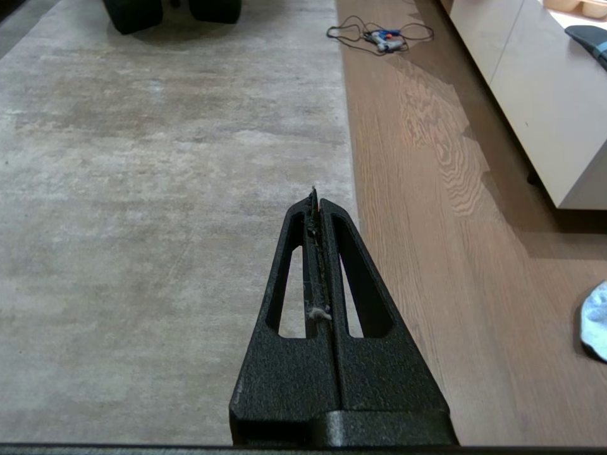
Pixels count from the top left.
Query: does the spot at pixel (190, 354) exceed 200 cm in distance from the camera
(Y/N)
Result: N
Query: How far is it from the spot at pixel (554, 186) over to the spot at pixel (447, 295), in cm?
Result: Estimated: 38.4 cm.
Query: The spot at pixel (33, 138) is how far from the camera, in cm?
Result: Around 129.3 cm.
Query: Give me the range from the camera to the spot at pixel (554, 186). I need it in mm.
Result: 1031 mm.
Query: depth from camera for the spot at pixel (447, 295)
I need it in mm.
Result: Maybe 974 mm.
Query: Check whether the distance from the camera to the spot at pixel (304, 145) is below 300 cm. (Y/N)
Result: Y
